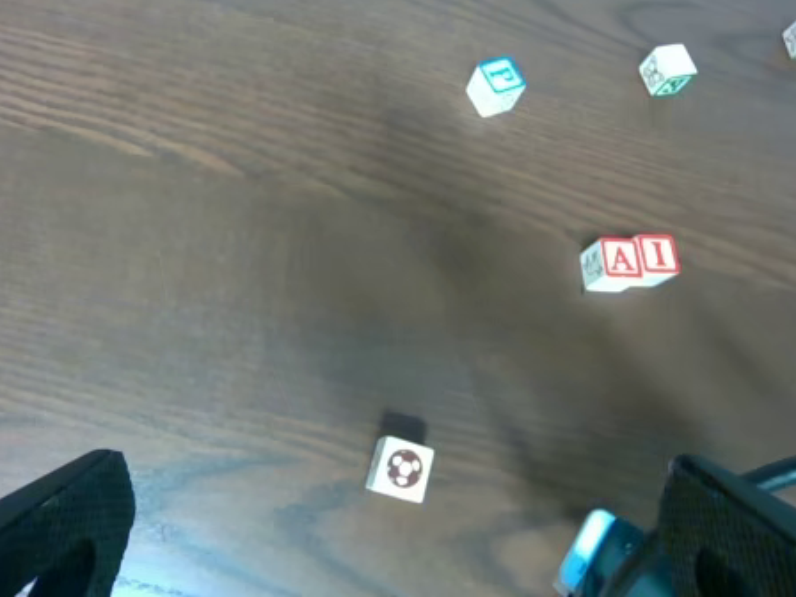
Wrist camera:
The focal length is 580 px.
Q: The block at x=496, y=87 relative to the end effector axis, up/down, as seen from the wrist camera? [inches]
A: up by 0.4 inches
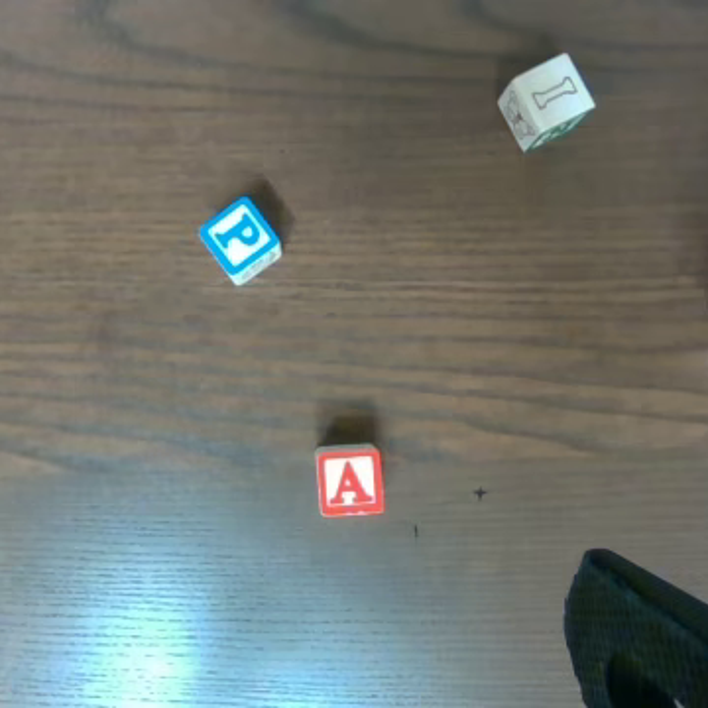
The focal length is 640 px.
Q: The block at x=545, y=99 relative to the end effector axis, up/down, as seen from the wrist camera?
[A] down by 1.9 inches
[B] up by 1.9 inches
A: B
